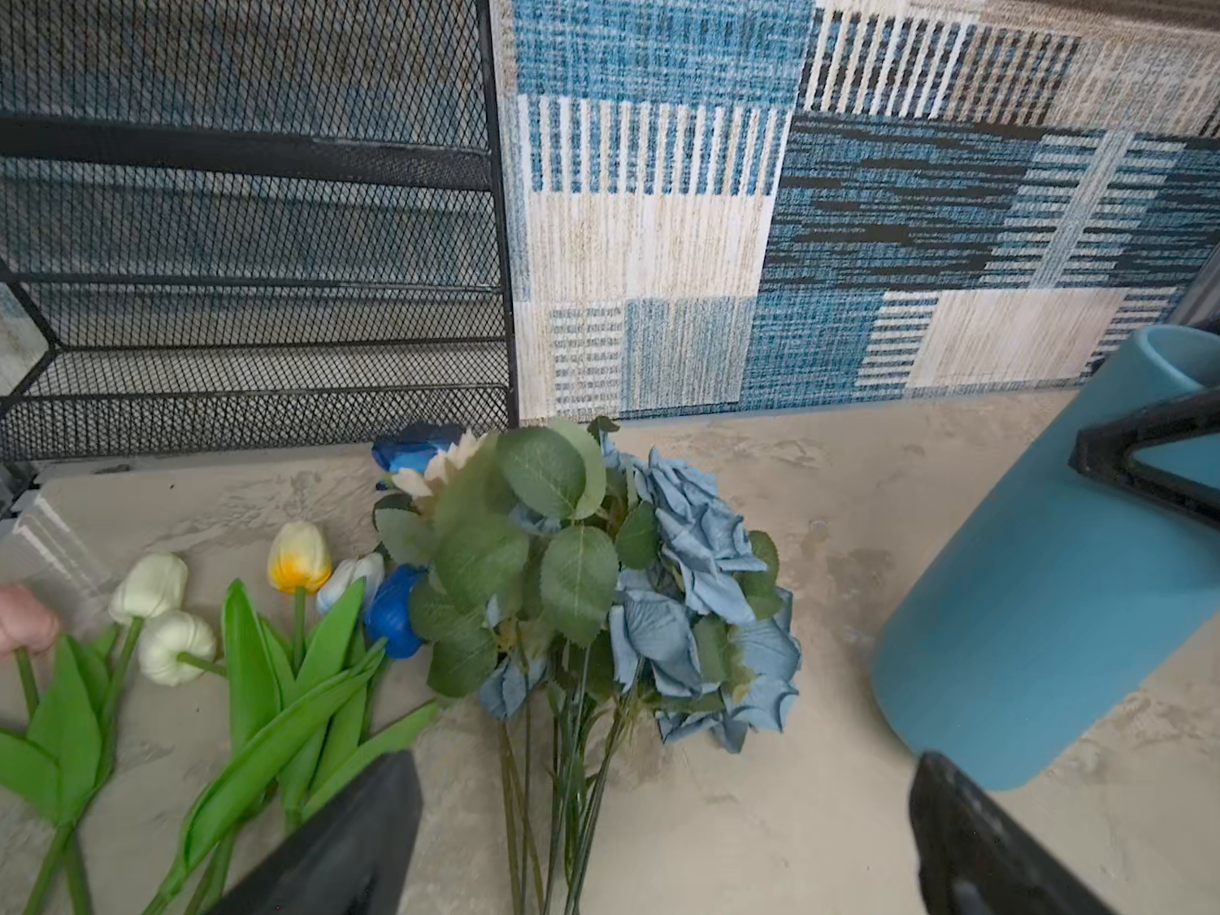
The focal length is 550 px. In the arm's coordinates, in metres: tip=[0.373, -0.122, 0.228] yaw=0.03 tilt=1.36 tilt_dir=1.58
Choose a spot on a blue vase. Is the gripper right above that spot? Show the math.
Blue vase: at (1076, 580)
Going straight down, the gripper lands: below the image
Gap right in the image: about 0.169 m
Gap up in the image: about 0.094 m
Image right, in the arm's axes = (cos(yaw), sin(yaw)) = (cos(0.03), sin(0.03)) = (1.000, 0.030)
Image up, in the arm's axes = (-sin(yaw), cos(yaw)) = (-0.030, 1.000)
Move = gap right * image right + gap up * image up = 0.169 * (1.000, 0.030) + 0.094 * (-0.030, 1.000) = (0.166, 0.099) m
Target = tip + move = (0.373, -0.122) + (0.166, 0.099) = (0.539, -0.023) m
Distance to move = sqrt(0.166^2 + 0.099^2) = 0.193 m
Lined up (within 0.02 m)? 0.193 >= 0.02, so no
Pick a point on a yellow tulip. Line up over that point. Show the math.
Yellow tulip: at (296, 560)
Going straight down, the gripper lands: below the image
Gap right in the image: about -0.200 m
Gap up in the image: about 0.188 m
Image right, in the arm's axes = (cos(yaw), sin(yaw)) = (cos(0.03), sin(0.03)) = (1.000, 0.030)
Image up, in the arm's axes = (-sin(yaw), cos(yaw)) = (-0.030, 1.000)
Move = gap right * image right + gap up * image up = -0.200 * (1.000, 0.030) + 0.188 * (-0.030, 1.000) = (-0.206, 0.182) m
Target = tip + move = (0.373, -0.122) + (-0.206, 0.182) = (0.167, 0.060) m
Distance to move = sqrt((-0.206)^2 + 0.182^2) = 0.275 m
Lined up already (within 0.02 m)? 0.275 >= 0.02, so no
